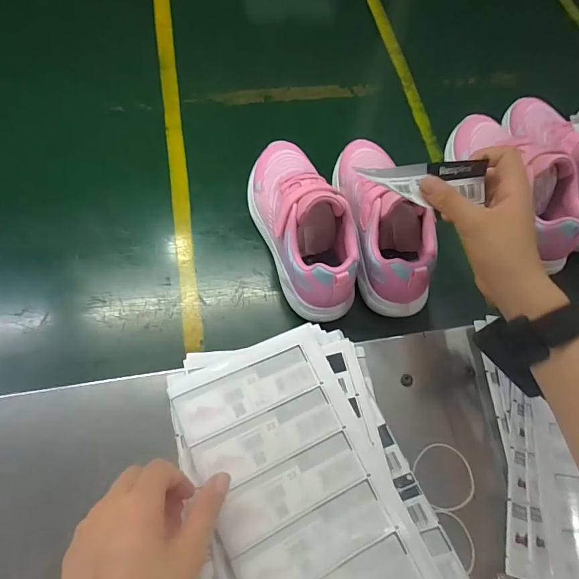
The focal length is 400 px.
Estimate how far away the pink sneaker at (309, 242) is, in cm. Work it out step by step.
Opposite edges: (271, 142), (342, 315)
Real span across the line of sight ≈ 20.6 cm
Span in the image = sqrt((342 - 271)^2 + (315 - 142)^2) = 187 px
Depth = focal length * real span / span in the image = 400 * 20.6 / 187 = 44.1 cm
